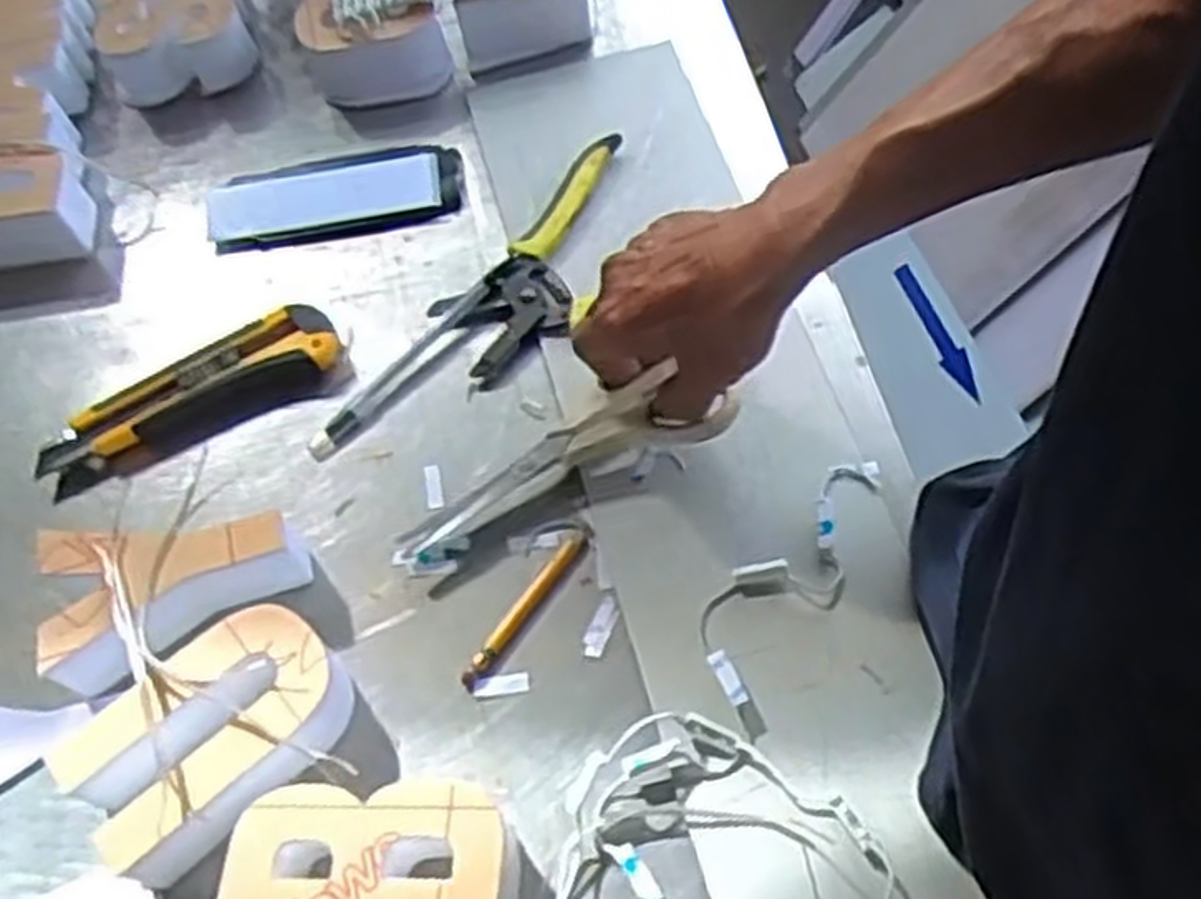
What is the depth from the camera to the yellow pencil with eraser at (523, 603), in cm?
55.1
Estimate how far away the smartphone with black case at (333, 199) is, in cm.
69.2
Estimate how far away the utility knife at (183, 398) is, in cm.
61.2
